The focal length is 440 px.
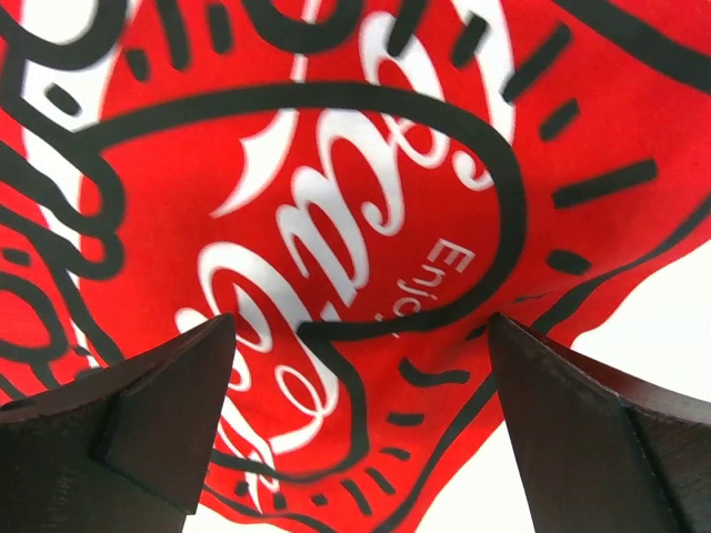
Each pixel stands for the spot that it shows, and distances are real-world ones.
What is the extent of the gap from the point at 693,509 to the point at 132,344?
0.169 meters

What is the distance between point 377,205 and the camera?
132 millimetres

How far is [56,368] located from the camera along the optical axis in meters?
0.172

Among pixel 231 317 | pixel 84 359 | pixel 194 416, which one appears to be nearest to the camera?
pixel 194 416

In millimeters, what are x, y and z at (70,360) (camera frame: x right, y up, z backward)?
(-115, -34, -170)

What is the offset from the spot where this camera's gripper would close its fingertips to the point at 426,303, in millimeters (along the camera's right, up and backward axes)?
(22, 8, 3)

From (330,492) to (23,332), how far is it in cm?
14.3

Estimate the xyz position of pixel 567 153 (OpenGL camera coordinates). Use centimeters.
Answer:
(5.7, 3.3, -12.1)

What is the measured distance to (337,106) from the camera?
0.394 feet

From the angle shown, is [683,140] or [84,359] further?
[84,359]

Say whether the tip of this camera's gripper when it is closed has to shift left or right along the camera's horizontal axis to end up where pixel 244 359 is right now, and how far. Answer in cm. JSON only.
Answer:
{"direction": "left", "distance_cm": 4.3}

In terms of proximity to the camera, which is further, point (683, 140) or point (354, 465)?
point (354, 465)

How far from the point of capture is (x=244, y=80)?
0.387 ft

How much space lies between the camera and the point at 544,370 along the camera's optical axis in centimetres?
10.3

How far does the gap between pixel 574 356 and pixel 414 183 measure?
63mm

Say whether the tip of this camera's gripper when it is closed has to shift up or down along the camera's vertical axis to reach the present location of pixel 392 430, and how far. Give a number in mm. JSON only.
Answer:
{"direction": "down", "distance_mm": 46}

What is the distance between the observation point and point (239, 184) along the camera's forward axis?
13.2cm

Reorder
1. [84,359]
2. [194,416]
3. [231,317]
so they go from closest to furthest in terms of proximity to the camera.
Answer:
[194,416], [231,317], [84,359]

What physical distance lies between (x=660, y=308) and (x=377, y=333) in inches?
3.74

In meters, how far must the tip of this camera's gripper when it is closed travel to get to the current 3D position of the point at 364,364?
0.020

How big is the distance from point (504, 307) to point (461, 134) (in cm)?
5.9

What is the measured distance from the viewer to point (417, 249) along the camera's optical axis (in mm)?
137

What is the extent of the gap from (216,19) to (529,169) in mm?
93

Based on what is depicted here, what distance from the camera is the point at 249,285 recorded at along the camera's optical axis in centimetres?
14.9

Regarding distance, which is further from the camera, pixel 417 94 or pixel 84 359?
pixel 84 359

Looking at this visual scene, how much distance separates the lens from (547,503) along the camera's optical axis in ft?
0.335

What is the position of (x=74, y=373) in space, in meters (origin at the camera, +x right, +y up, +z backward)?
(-0.116, -0.040, -0.173)
